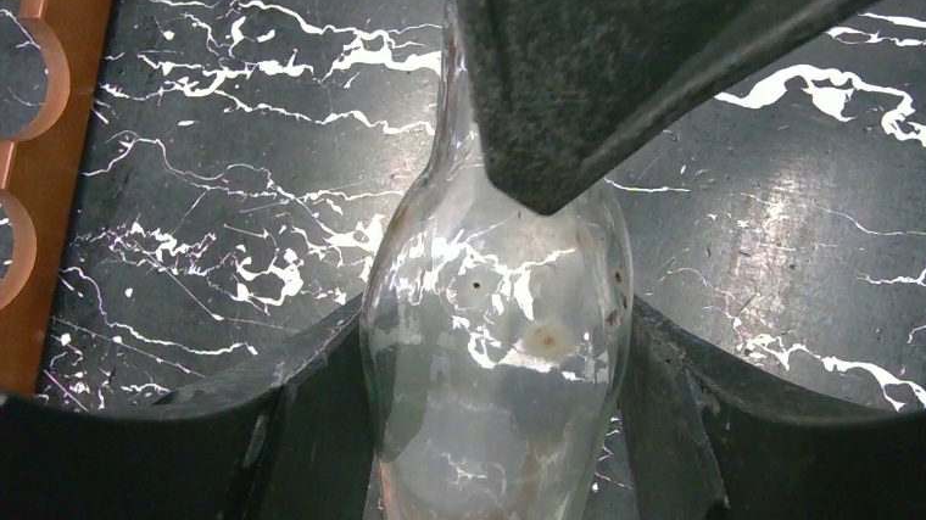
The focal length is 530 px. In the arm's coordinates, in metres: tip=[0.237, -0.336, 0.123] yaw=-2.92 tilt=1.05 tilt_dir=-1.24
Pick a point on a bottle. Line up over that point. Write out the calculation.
Bottle: pixel (496, 319)
Spot straight below the gripper: (498, 295)
Gap right in the picture ≈ 0.009 m
Gap up in the picture ≈ -0.007 m
Picture right, in the arm's axes = (cos(yaw), sin(yaw)) = (cos(-2.92), sin(-2.92)) = (-0.976, -0.220)
Picture up, in the arm's axes = (-sin(yaw), cos(yaw)) = (0.220, -0.976)
Move = gap right × picture right + gap up × picture up = 0.009 × (-0.976, -0.220) + (-0.007) × (0.220, -0.976) = (-0.010, 0.005) m
New position = tip + move = (0.237, -0.336) + (-0.010, 0.005) = (0.227, -0.331) m
Distance to move = √((-0.010)² + 0.005²) = 0.011 m
Lined up to begin with (within 0.02 m)? 0.011 < 0.02, so yes
